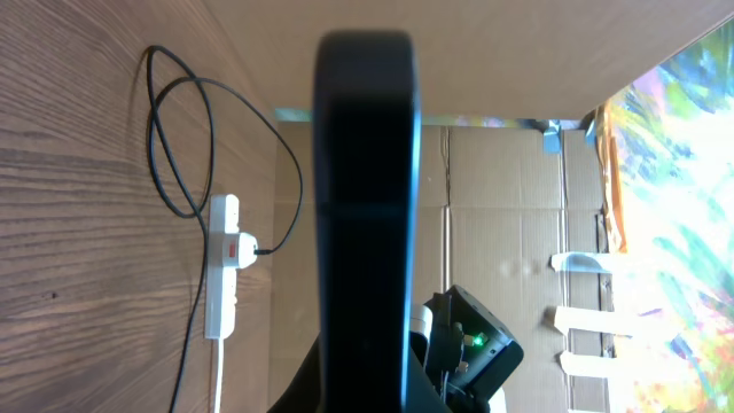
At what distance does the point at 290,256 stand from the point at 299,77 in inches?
17.32

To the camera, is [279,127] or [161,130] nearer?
[161,130]

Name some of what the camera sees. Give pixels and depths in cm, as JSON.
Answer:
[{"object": "phone", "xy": [366, 196], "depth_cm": 4.9}, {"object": "socket", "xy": [225, 266], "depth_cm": 51.9}]

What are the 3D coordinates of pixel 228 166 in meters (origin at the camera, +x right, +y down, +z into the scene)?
(-0.229, -0.066, 0.612)

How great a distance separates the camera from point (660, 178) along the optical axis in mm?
969

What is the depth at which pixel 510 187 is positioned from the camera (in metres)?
0.96

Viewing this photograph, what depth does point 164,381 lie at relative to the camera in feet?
1.35

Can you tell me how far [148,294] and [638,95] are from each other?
3.922 ft

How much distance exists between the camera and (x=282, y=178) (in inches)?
38.08

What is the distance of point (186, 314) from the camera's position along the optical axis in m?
0.46

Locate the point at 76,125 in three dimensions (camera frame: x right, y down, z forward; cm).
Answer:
(-22.1, -6.2, 28.0)

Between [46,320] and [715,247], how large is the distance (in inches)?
51.96

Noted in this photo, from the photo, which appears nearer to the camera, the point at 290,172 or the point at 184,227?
the point at 184,227

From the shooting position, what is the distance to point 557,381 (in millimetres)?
913

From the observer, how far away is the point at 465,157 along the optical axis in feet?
3.16

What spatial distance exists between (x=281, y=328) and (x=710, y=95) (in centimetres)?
129.3

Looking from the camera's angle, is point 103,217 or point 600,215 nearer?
point 103,217

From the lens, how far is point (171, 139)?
0.42m
